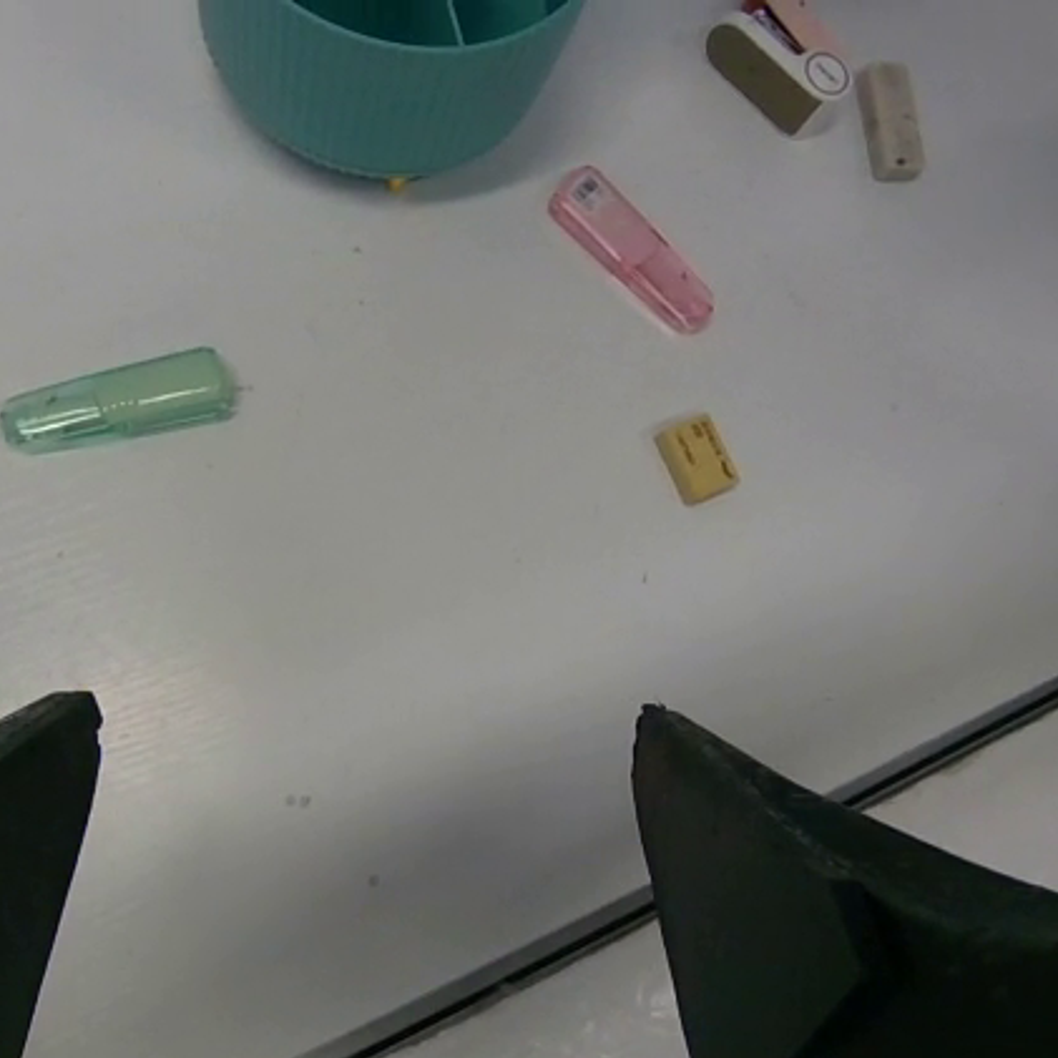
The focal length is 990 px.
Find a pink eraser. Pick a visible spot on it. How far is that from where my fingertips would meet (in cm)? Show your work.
Where the fingertips would meet: at (359, 722), depth ≈ 14.9 cm
Pink eraser: at (591, 212), depth ≈ 41.3 cm
Forward = object depth - fingertip depth = 41.3 - 14.9 = 26.4 cm
Right of the fingertips ≈ 8.7 cm
Down from the fingertips ≈ -18.4 cm
Straight-line distance = √(forward² + right² + down²) = √(26.4² + 8.7² + (-18.4)²) = 33.3 cm
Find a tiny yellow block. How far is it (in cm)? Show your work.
Pixel: (692, 451)
Edge pixels: (678, 422), (715, 496)
Apparent size = √((715 - 678)² + (496 - 422)²) = 83 px
Physical size ≈ 3.4 cm
Depth = focal length × physical size / apparent size = 990 × 3.4 / 83 = 40.6 cm
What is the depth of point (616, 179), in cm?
43.1
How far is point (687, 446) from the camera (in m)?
0.403
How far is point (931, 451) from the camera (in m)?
0.435
